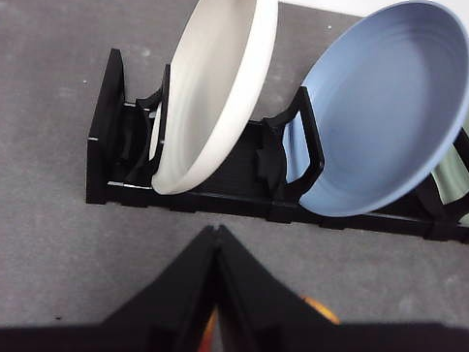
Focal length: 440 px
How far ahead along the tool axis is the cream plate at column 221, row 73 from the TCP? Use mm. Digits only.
257
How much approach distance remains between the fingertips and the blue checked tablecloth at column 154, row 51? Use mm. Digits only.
Not found.
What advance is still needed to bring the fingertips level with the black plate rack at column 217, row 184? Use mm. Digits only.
275
